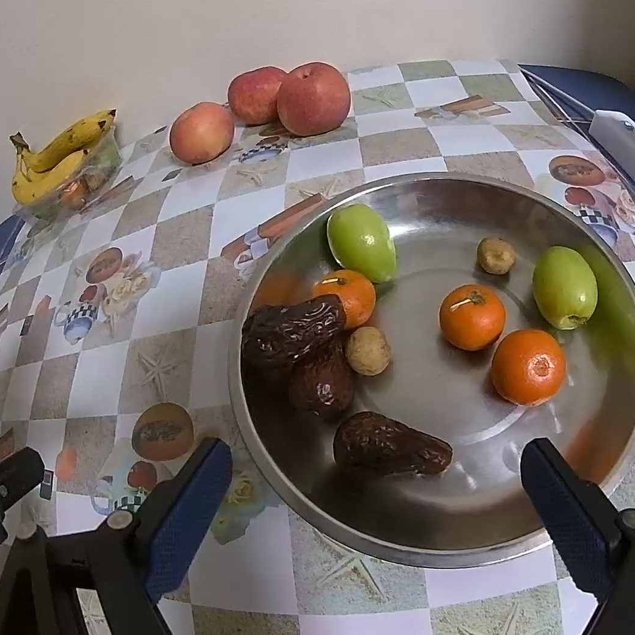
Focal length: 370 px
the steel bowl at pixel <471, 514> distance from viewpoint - 0.161 meters
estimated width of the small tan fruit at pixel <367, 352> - 0.022 meters
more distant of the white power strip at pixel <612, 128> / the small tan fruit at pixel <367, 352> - The white power strip
